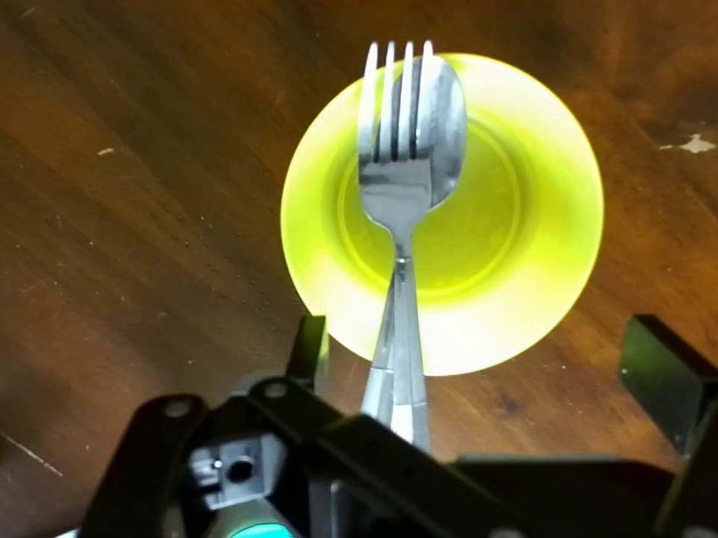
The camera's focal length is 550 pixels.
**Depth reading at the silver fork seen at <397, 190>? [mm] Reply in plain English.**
Roughly 202 millimeters.

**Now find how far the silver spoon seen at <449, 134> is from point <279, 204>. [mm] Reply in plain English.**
Roughly 89 millimeters in a straight line.

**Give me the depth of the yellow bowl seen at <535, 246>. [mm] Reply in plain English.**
244 millimeters, roughly.

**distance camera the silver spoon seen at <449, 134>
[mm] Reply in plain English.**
The depth is 199 millimeters.

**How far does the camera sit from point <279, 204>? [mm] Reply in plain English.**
251 millimeters from the camera.

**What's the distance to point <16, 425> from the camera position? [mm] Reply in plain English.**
Around 284 millimeters.

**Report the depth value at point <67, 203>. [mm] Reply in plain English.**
Point <67, 203> sits about 253 millimeters away.

